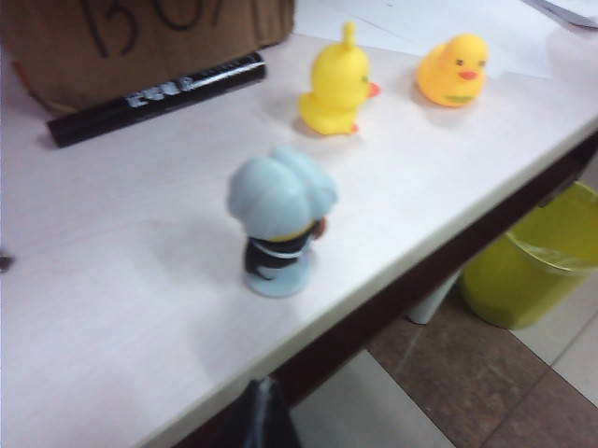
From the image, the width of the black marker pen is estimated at 1.7 cm.
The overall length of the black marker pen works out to 13.8 cm.
